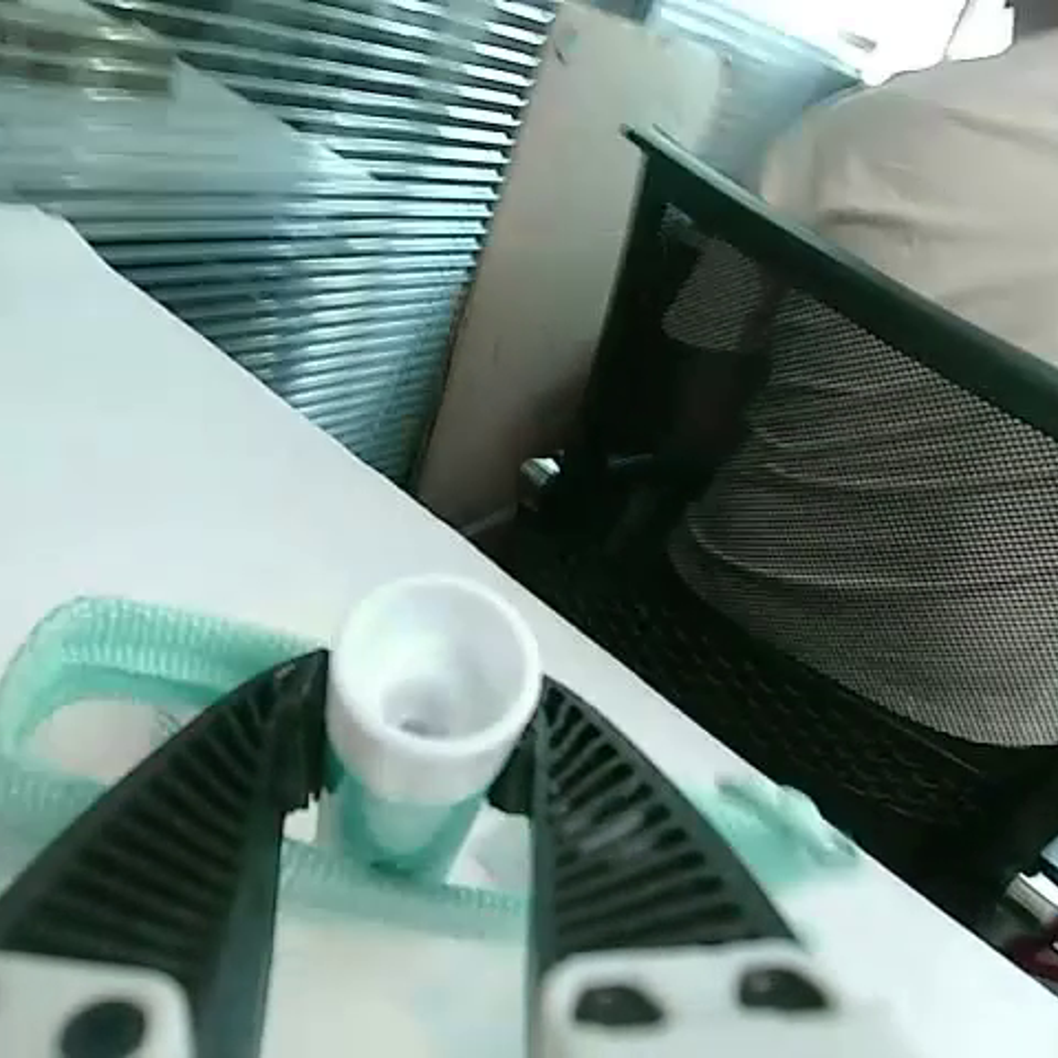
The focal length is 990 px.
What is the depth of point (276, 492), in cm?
45.7
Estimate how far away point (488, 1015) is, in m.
0.32
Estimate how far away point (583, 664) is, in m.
0.46
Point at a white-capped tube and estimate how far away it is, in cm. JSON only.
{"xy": [433, 673], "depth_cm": 12.5}
